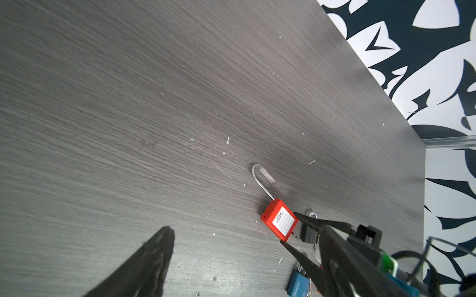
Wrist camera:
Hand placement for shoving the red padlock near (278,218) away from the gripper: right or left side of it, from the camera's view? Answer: left
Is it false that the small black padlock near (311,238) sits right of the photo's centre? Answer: no
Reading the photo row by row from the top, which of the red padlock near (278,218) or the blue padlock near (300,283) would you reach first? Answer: the red padlock
